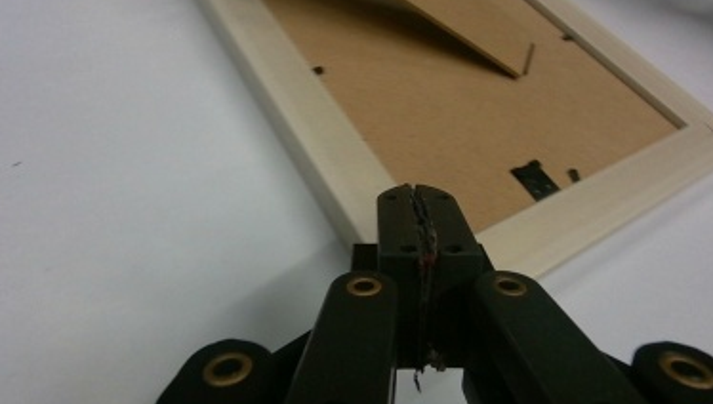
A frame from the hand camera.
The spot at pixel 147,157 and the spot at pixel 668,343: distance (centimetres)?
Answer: 17.3 centimetres
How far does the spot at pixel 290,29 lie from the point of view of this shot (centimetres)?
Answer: 22.0 centimetres
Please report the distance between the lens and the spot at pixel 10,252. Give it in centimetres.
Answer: 13.9 centimetres
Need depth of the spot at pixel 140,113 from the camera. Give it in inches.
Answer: 7.1 inches
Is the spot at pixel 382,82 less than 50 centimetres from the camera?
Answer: yes
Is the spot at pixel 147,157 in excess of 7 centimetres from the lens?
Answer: yes
